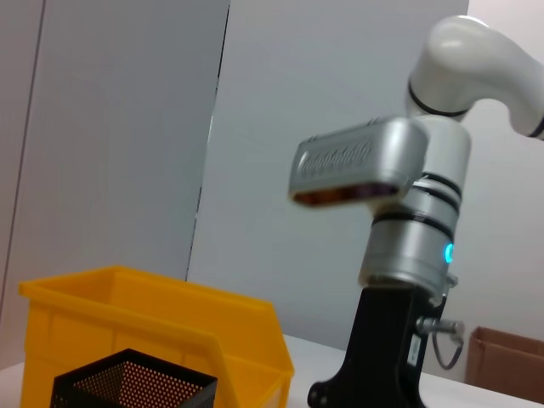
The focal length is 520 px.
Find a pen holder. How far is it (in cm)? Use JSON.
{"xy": [128, 383], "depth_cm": 35.8}
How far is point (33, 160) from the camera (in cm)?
53.8
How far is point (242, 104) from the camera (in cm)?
90.8
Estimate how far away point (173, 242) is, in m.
0.852
